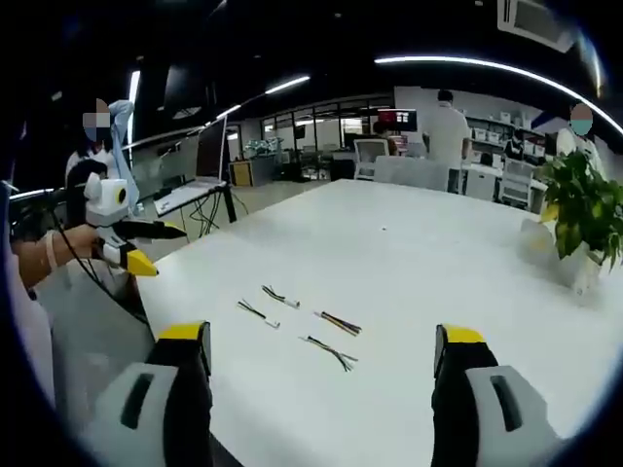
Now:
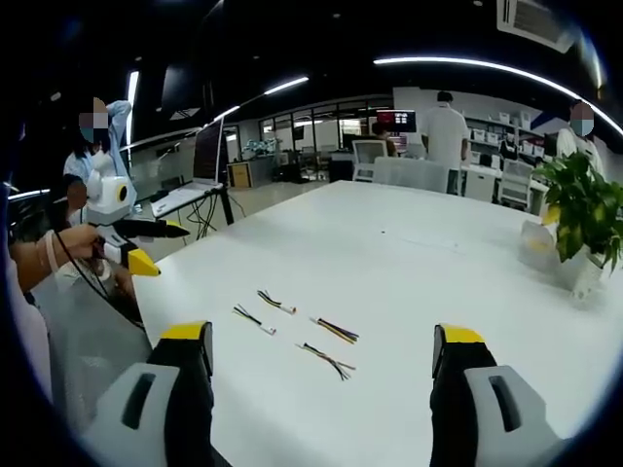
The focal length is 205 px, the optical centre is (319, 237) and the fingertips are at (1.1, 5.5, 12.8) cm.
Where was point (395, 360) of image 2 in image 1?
[397, 352]
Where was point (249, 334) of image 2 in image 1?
[253, 327]
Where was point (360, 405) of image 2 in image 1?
[362, 396]
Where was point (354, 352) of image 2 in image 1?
[357, 344]
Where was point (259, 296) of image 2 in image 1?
[263, 291]
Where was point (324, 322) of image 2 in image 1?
[328, 315]
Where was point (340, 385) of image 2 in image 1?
[342, 377]
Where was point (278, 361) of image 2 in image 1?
[282, 353]
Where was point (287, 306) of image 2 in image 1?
[291, 300]
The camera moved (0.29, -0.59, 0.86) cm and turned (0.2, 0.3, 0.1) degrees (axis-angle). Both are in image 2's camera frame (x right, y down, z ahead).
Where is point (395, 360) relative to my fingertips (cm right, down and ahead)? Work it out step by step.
In image 1: (397, 352)
Lens distortion: too large to triangulate
Estimated depth ≈ 22.2 cm
Right of the camera ≈ 10.1 cm
Down from the camera ≈ 16.3 cm
From the fingertips = (right, down, depth) - fingertips = (10.1, 16.3, 22.2) - (1.1, 5.5, 12.8) = (9.0, 10.8, 9.4) cm
Would closing now pinch that exact spot? no
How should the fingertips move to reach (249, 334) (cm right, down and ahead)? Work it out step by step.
In image 1: (253, 327)
Lens distortion: too large to triangulate
Estimated depth ≈ 27.9 cm
Right of the camera ≈ -10.8 cm
Down from the camera ≈ 15.0 cm
From the fingertips = (right, down, depth) - fingertips = (-10.8, 15.0, 27.9) - (1.1, 5.5, 12.8) = (-11.9, 9.5, 15.1) cm
Would closing now pinch that exact spot? no
